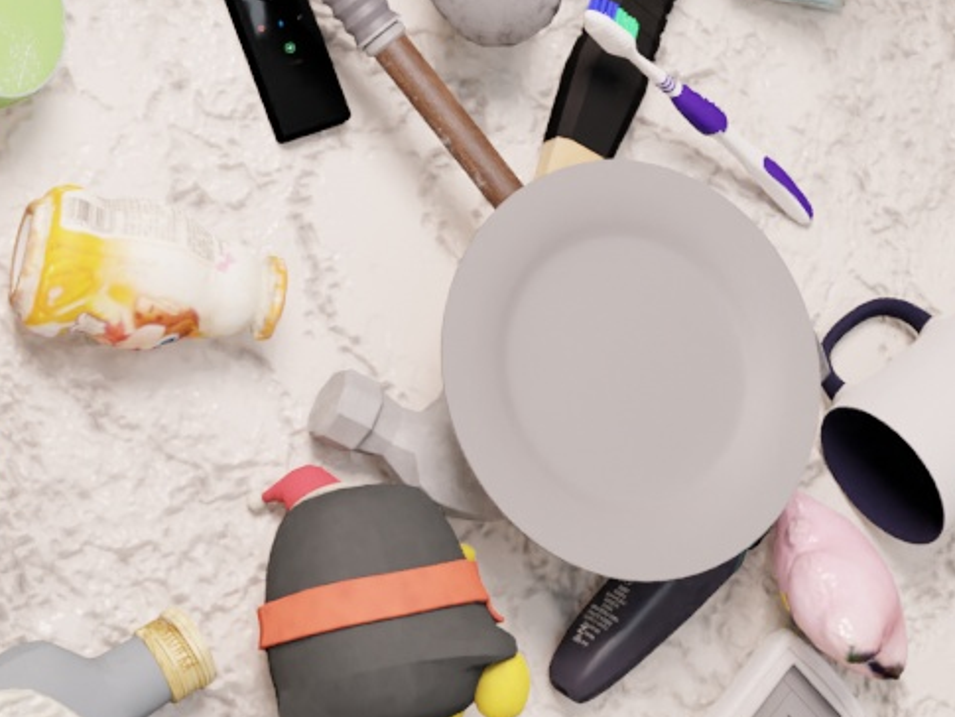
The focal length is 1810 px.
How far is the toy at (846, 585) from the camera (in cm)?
84.2
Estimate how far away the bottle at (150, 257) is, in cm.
74.1
